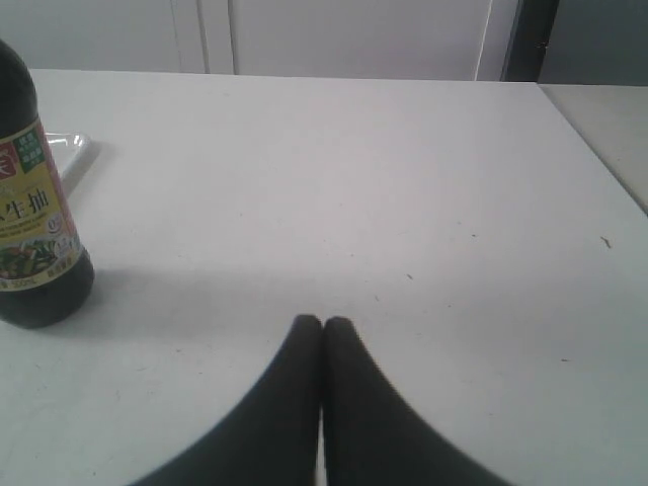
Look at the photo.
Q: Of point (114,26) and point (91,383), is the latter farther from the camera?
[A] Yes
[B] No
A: [B]
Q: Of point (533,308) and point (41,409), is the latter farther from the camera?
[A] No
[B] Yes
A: [A]
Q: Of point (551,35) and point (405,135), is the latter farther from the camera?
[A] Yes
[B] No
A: [B]
